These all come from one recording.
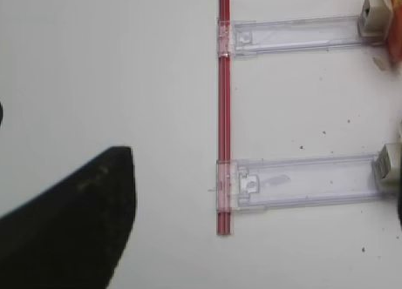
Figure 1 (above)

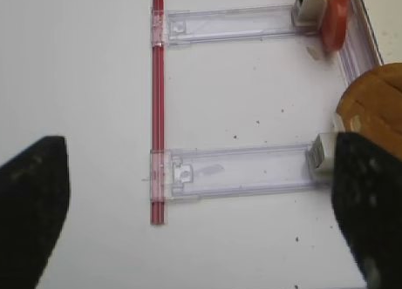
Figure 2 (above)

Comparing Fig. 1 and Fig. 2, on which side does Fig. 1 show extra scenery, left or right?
Left
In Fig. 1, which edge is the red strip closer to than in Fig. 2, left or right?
Right
